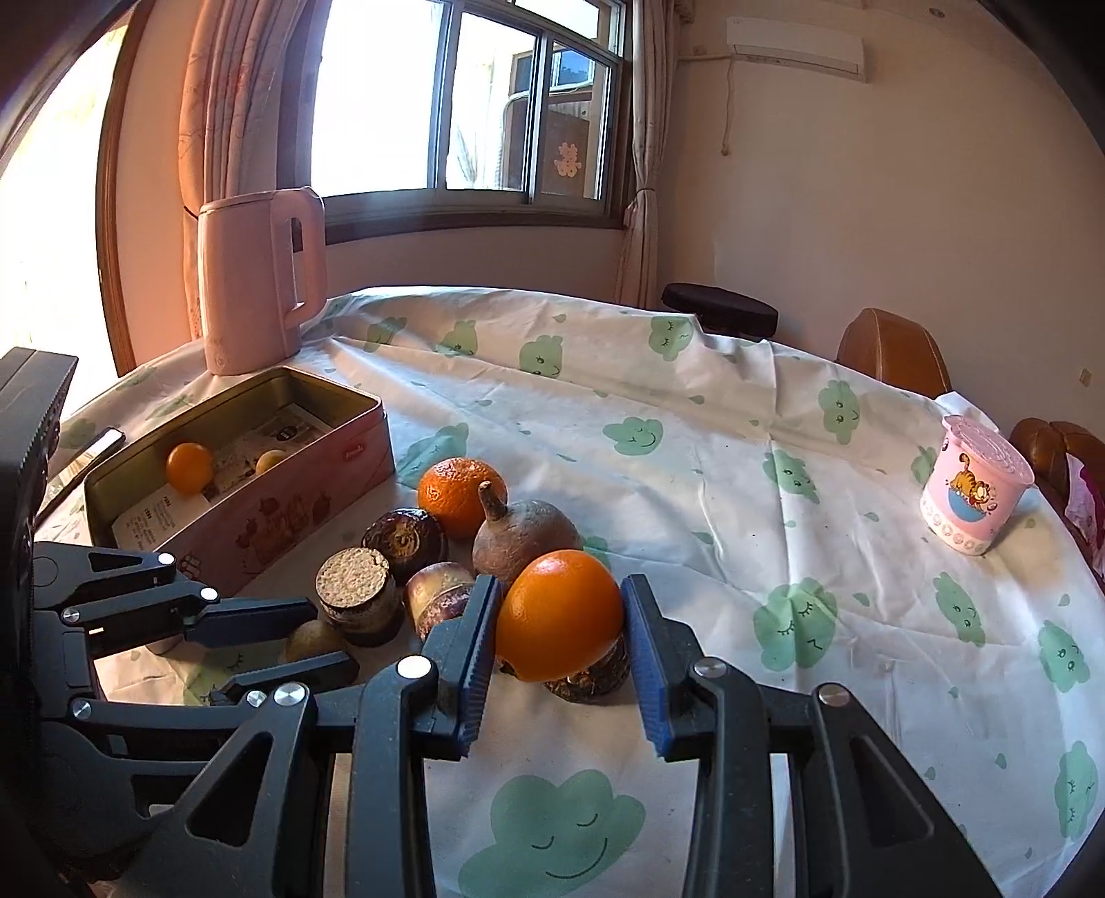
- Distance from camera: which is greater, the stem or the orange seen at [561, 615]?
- The stem, it's more distant.
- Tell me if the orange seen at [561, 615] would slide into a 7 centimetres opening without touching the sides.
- Yes.
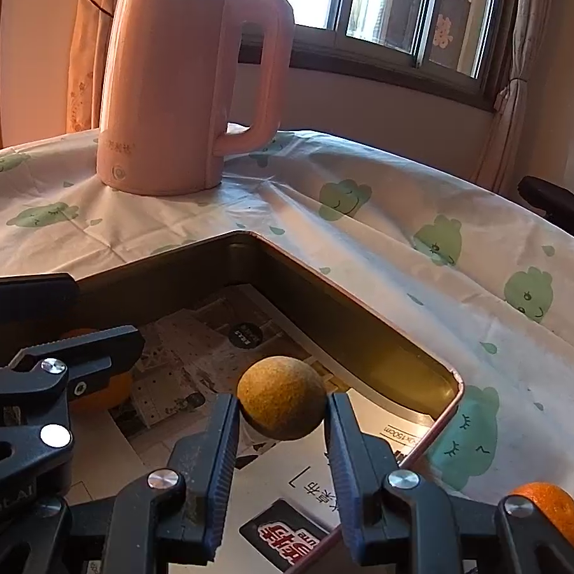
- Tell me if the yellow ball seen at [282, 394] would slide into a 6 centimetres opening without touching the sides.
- Yes.
